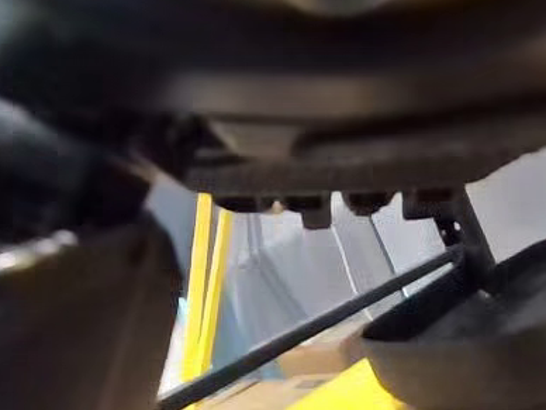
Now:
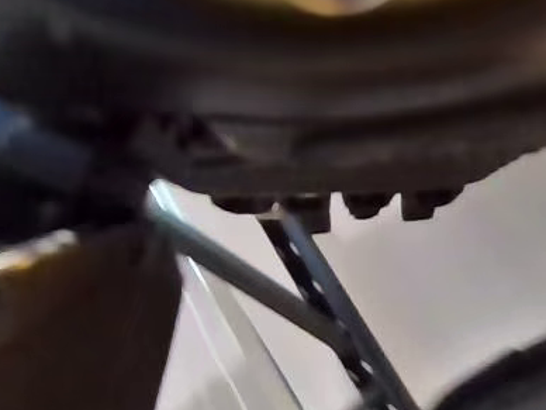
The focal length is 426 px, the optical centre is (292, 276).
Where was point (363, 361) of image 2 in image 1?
[452, 215]
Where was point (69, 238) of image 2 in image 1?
on the gripper
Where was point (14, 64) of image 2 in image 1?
on the gripper
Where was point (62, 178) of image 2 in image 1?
on the gripper
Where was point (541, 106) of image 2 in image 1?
on the gripper
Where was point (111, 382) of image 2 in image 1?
on the gripper
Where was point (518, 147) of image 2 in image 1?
on the gripper
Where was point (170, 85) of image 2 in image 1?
on the gripper
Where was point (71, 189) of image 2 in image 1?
on the gripper
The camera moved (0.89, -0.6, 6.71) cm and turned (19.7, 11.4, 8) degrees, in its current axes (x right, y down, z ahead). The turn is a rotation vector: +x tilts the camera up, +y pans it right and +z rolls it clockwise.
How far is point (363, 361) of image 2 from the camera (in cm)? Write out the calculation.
Match in image 1: (452, 215)
Lens distortion: small
Corrected for the turn = (452, 215) rotated by (-19.7, -11.4, -8) degrees = (361, 347)
Parallax in y = 347 − 361 = -14 px
Pixels from centre = 347 − 276 = 71 px
Depth = (focal length × move down − pixels from centre × move ahead) ÷ parallax = (426 × (-0.6) − 71 × 6.71) ÷ (-14) = (-255.6 − 476.41) ÷ (-14) = -732.01 ÷ (-14) = 52.3 cm
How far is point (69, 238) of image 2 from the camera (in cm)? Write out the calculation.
Match in image 1: it moves with the camera, so can't triangulate
Depth ≈ 4.9 cm
